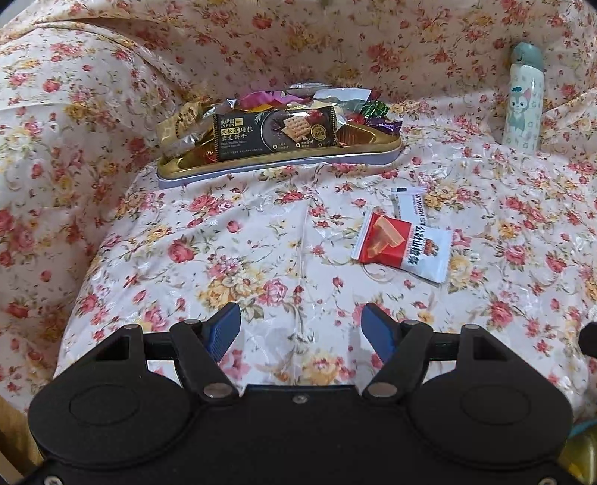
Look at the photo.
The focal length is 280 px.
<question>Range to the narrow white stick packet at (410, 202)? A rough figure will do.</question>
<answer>0.25 m.</answer>
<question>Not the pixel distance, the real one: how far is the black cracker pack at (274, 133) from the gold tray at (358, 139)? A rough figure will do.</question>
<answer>0.10 m.</answer>
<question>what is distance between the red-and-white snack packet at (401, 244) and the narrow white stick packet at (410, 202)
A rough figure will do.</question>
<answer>0.06 m.</answer>
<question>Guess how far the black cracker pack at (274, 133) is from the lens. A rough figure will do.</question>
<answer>0.29 m.</answer>
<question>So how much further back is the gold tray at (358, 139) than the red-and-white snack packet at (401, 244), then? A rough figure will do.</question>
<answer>0.09 m.</answer>
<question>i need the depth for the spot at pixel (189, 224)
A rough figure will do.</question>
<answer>0.27 m.</answer>
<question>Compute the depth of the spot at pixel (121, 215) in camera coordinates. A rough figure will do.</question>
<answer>0.29 m.</answer>
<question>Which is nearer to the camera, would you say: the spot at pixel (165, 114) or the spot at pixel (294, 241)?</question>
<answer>The spot at pixel (294, 241).</answer>
